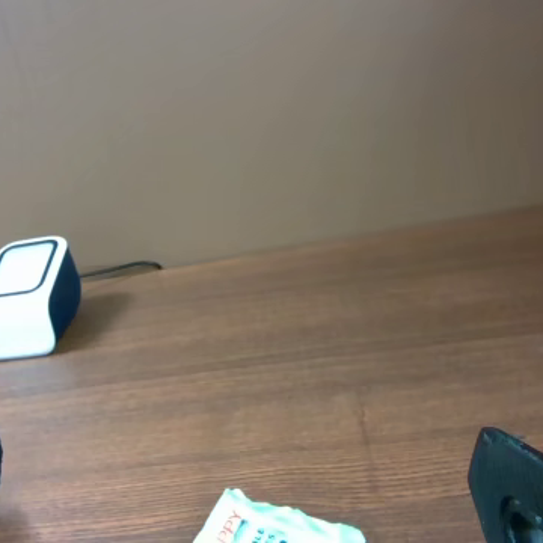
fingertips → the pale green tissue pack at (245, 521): 0.187 m
